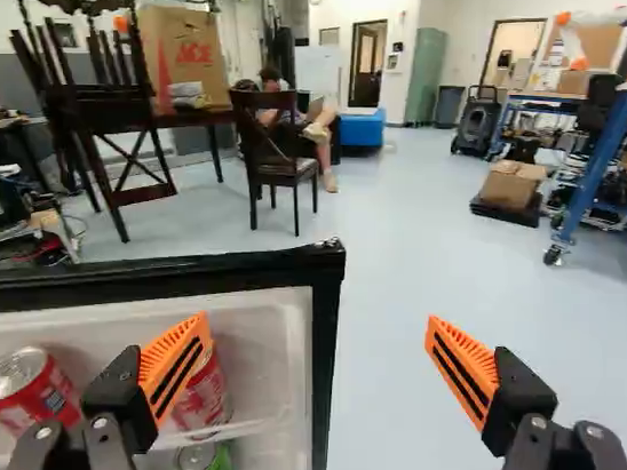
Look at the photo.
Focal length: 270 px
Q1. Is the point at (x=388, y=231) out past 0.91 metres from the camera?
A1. yep

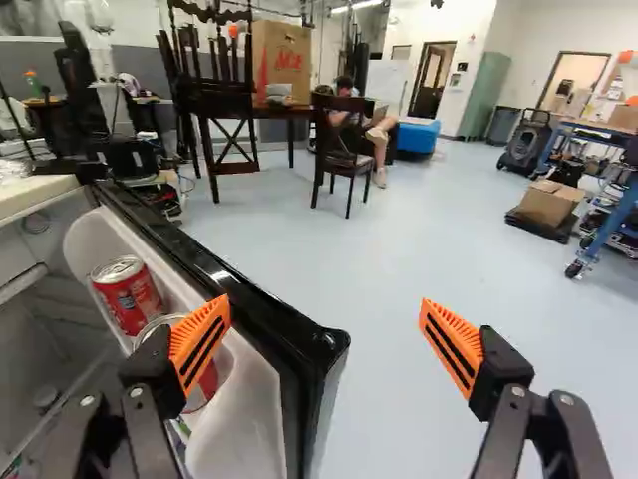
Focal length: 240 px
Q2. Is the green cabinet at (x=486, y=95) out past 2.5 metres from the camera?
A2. yep

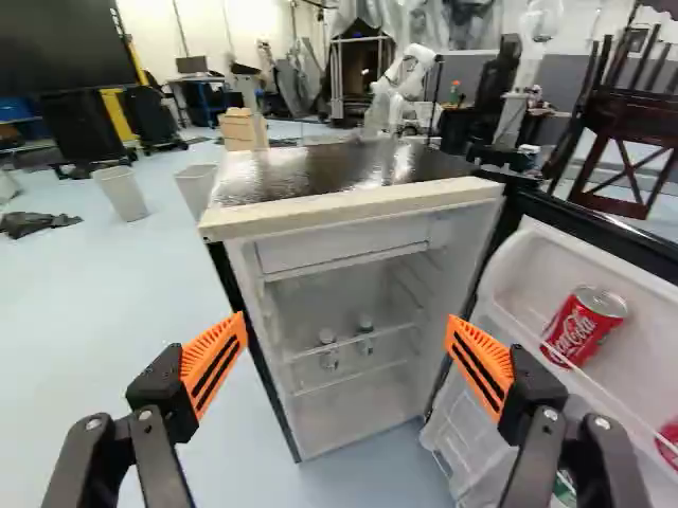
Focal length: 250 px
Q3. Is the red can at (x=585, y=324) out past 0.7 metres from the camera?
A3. nope

